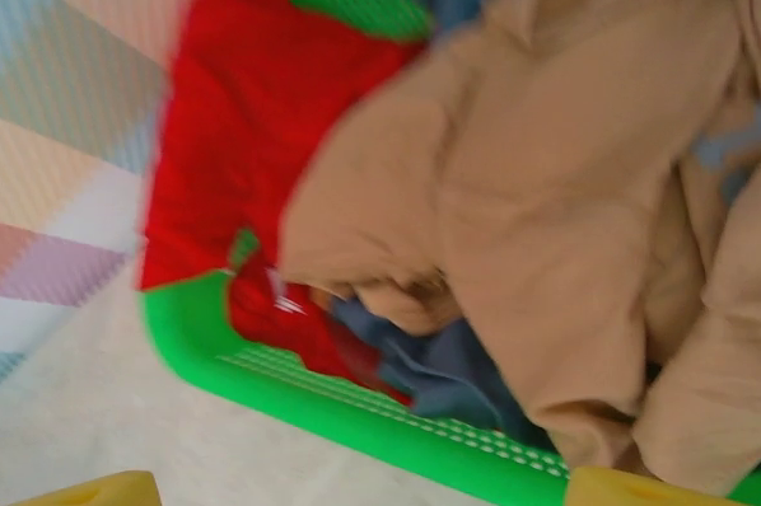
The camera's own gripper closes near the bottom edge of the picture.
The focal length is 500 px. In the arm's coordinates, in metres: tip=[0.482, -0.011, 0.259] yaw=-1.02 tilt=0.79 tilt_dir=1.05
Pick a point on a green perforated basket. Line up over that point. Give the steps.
Green perforated basket: pixel (479, 463)
Where the gripper would land: (503, 449)
Gap right in the image ≈ -0.009 m
Gap up in the image ≈ -0.006 m
Image right, in the arm's axes = (cos(yaw), sin(yaw)) = (cos(-1.02), sin(-1.02)) = (0.523, -0.852)
Image up, in the arm's axes = (-sin(yaw), cos(yaw)) = (0.852, 0.523)
Move = gap right * image right + gap up * image up = -0.009 * (0.523, -0.852) + (-0.006) * (0.852, 0.523) = (-0.010, 0.005) m
Goal = tip + move = (0.482, -0.011) + (-0.010, 0.005) = (0.472, -0.006) m
Length of the move = sqrt((-0.010)^2 + 0.005^2) = 0.011 m
Lined up before moving (within 0.02 m)? 0.011 < 0.02, so yes
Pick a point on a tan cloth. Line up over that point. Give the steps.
Tan cloth: pixel (504, 172)
Where the gripper would land: (503, 449)
Gap right in the image ≈ 0.017 m
Gap up in the image ≈ 0.107 m
Image right, in the arm's axes = (cos(yaw), sin(yaw)) = (cos(-1.02), sin(-1.02)) = (0.523, -0.852)
Image up, in the arm's axes = (-sin(yaw), cos(yaw)) = (0.852, 0.523)
Move = gap right * image right + gap up * image up = 0.017 * (0.523, -0.852) + 0.107 * (0.852, 0.523) = (0.100, 0.041) m
Goal = tip + move = (0.482, -0.011) + (0.100, 0.041) = (0.582, 0.030) m
Length of the move = sqrt(0.100^2 + 0.041^2) = 0.108 m
Lined up before moving (within 0.02 m)? 0.108 >= 0.02, so no
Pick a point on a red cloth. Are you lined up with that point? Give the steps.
Red cloth: pixel (266, 70)
Where the gripper would land: (503, 449)
Gap right in the image ≈ -0.122 m
Gap up in the image ≈ 0.220 m
Image right, in the arm's axes = (cos(yaw), sin(yaw)) = (cos(-1.02), sin(-1.02)) = (0.523, -0.852)
Image up, in the arm's axes = (-sin(yaw), cos(yaw)) = (0.852, 0.523)
Move = gap right * image right + gap up * image up = -0.122 * (0.523, -0.852) + 0.220 * (0.852, 0.523) = (0.124, 0.219) m
Goal = tip + move = (0.482, -0.011) + (0.124, 0.219) = (0.606, 0.208) m
Length of the move = sqrt(0.124^2 + 0.219^2) = 0.252 m
Lined up (within 0.02 m)? 0.252 >= 0.02, so no
